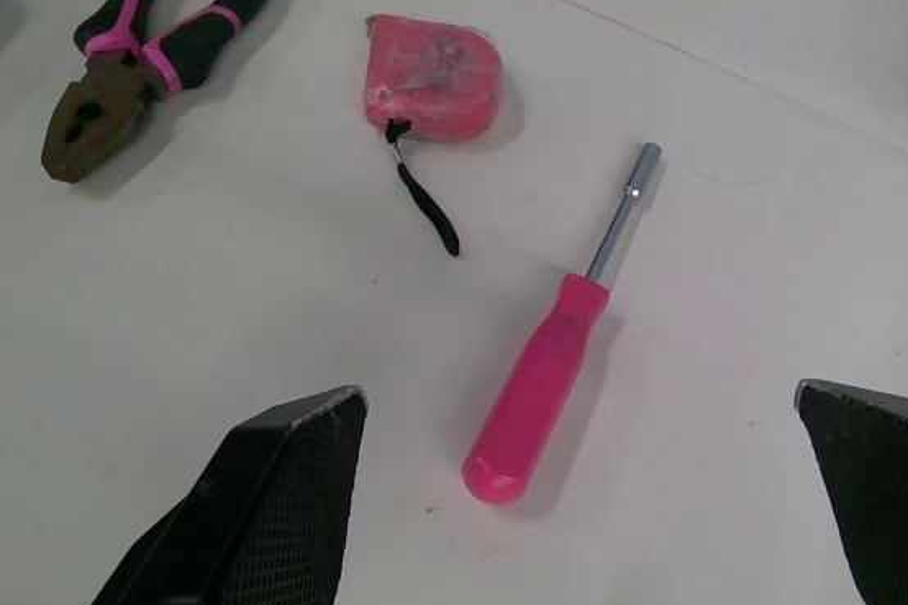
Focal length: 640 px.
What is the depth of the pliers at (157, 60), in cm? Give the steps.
Real span ~ 4.7 cm
Opposite edges: (97, 13), (192, 88)
Span in the image = sqrt((192 - 97)**2 + (88 - 13)**2) = 121 px
Distance = focal length * real span / span in the image = 640 * 4.7 / 121 = 24.9 cm
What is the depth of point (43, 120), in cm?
23.5
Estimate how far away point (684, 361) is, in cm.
23.4
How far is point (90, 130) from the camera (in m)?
0.226
